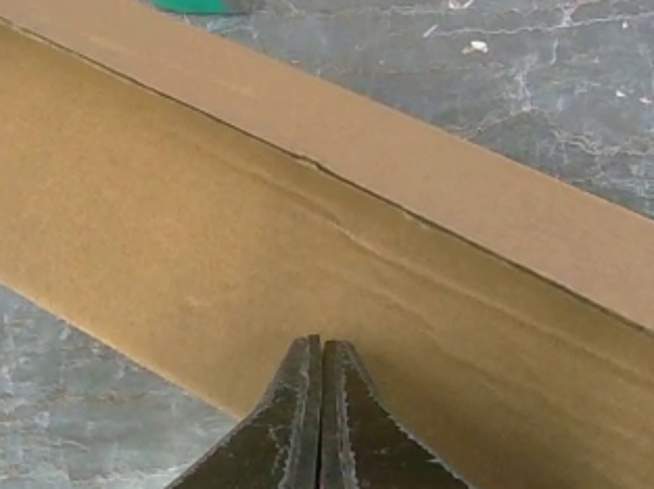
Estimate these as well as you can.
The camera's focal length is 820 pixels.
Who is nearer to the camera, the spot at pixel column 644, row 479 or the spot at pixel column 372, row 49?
The spot at pixel column 644, row 479.
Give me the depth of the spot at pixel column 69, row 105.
6.9 inches.
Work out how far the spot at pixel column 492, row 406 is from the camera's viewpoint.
5.6 inches.
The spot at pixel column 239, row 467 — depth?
3.5 inches.
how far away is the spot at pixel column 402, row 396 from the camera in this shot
5.7 inches.
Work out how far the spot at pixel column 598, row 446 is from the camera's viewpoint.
5.4 inches.
